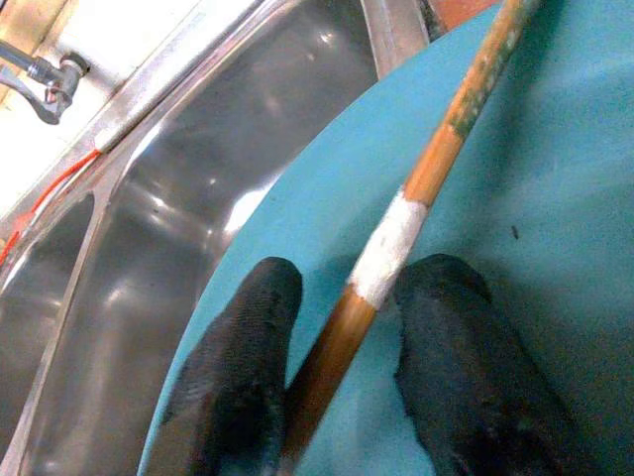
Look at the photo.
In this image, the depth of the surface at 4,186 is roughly 67 centimetres.
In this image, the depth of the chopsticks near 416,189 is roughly 9 centimetres.
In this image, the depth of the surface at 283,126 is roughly 40 centimetres.
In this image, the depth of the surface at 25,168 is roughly 63 centimetres.
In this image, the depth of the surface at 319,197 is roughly 13 centimetres.
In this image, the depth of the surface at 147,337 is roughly 42 centimetres.
